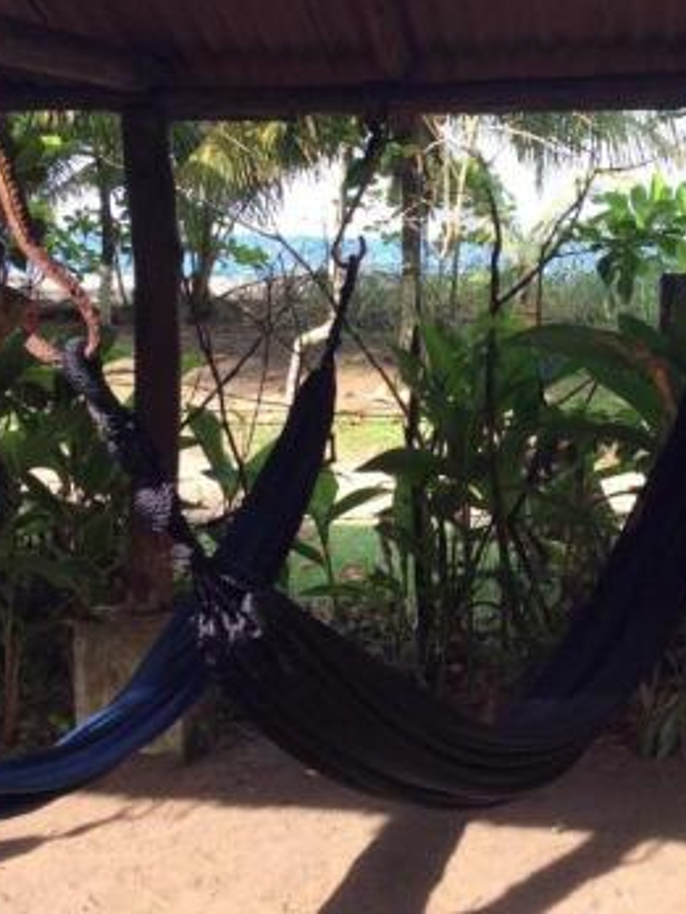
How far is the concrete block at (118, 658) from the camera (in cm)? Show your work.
Opposite edges: (147, 611), (147, 756)
Real span ≈ 29.2 cm
Span in the image = 756 - 611 = 145 px
Focal length ≈ 1330 px
Distance = focal length × real span / span in the image = 1330 × 29.2 / 145 = 267.8 cm
